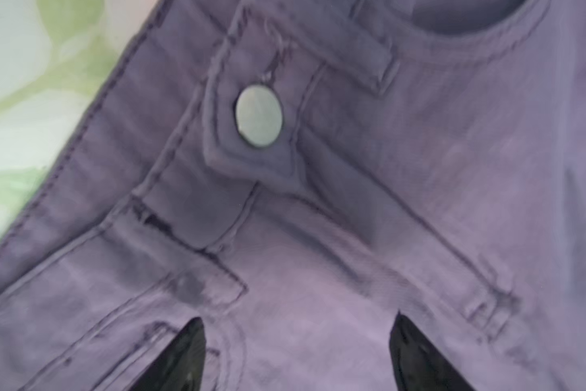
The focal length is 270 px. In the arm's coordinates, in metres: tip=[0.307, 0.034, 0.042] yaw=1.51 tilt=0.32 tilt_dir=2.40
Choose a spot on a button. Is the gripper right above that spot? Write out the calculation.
Button: pixel (259, 109)
Where the gripper would land: (287, 268)
Offset right in the picture ~ -0.010 m
Offset up in the picture ~ 0.066 m
Picture right, in the arm's axes = (cos(yaw), sin(yaw)) = (cos(1.51), sin(1.51)) = (0.061, 0.998)
Picture up, in the arm's axes = (-sin(yaw), cos(yaw)) = (-0.998, 0.061)
Move = offset right * picture right + offset up * picture up = -0.010 * (0.061, 0.998) + 0.066 * (-0.998, 0.061) = (-0.066, -0.006) m
Target = tip + move = (0.307, 0.034) + (-0.066, -0.006) = (0.241, 0.028) m
Distance to move = sqrt((-0.066)**2 + (-0.006)**2) = 0.066 m
Lined up (within 0.02 m)? 0.066 >= 0.02, so no
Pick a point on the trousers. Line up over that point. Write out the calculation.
Trousers: pixel (466, 190)
Where the gripper would land: (287, 268)
Offset right in the picture ~ 0.087 m
Offset up in the picture ~ 0.029 m
Picture right, in the arm's axes = (cos(yaw), sin(yaw)) = (cos(1.51), sin(1.51)) = (0.061, 0.998)
Picture up, in the arm's axes = (-sin(yaw), cos(yaw)) = (-0.998, 0.061)
Move = offset right * picture right + offset up * picture up = 0.087 * (0.061, 0.998) + 0.029 * (-0.998, 0.061) = (-0.024, 0.089) m
Target = tip + move = (0.307, 0.034) + (-0.024, 0.089) = (0.283, 0.123) m
Distance to move = sqrt((-0.024)**2 + 0.089**2) = 0.092 m
Lined up to begin with (within 0.02 m)? 0.092 >= 0.02, so no
